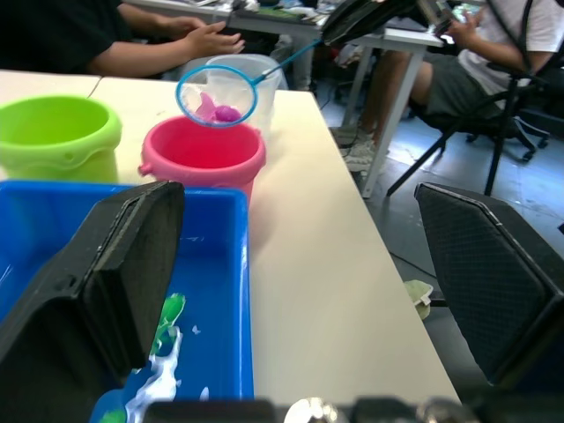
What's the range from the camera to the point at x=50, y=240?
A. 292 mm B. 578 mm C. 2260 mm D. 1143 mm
A

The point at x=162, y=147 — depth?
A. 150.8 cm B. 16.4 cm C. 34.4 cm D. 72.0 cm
C

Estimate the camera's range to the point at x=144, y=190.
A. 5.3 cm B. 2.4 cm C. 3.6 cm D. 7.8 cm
D

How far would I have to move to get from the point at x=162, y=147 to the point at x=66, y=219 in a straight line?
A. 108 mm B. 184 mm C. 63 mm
A

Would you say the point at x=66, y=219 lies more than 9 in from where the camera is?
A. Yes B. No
A

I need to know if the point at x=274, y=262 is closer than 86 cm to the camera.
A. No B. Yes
B

